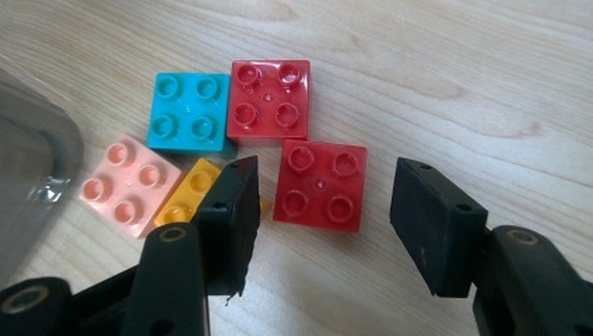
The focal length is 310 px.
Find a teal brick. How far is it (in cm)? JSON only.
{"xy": [188, 111], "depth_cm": 12.1}
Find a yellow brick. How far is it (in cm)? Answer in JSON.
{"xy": [185, 200], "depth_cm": 11.5}
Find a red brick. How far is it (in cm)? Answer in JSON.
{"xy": [318, 174], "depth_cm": 10.9}
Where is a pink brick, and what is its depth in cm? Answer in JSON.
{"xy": [126, 184], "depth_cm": 11.8}
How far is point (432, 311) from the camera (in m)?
0.120
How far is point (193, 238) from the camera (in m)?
0.067
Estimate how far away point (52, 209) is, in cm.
14.1
